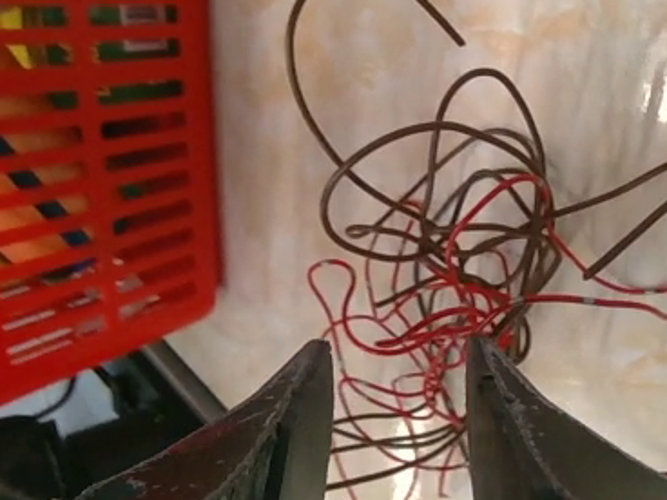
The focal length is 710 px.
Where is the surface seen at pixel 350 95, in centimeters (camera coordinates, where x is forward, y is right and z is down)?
(27.2, 0.7, -5.9)

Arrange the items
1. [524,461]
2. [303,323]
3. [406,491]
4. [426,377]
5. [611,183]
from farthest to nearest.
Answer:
[303,323] → [406,491] → [426,377] → [611,183] → [524,461]

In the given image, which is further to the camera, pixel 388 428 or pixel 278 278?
pixel 278 278

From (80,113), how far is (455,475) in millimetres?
210

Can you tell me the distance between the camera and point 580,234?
0.198 m

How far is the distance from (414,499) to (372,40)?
183mm

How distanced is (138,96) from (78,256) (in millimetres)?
75

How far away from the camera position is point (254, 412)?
103 mm

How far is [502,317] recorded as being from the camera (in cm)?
22.3

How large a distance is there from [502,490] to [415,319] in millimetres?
178

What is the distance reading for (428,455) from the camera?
0.276 m

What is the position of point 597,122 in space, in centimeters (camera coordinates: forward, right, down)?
(18.6, 7.2, -3.5)

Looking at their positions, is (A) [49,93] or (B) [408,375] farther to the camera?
(A) [49,93]

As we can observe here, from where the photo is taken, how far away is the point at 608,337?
0.197 metres

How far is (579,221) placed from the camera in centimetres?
19.7

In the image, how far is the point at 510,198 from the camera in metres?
0.217

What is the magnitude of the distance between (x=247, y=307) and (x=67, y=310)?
8.6 centimetres

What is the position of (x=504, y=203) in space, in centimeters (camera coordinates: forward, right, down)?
(21.9, 5.4, -1.4)

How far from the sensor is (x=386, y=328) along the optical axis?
0.281m

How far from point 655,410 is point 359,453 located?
15.7 centimetres

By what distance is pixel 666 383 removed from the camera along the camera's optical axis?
0.604 feet

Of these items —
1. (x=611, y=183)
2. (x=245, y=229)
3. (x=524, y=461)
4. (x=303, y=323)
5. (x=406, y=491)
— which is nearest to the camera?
(x=524, y=461)

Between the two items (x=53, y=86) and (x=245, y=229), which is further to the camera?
(x=245, y=229)
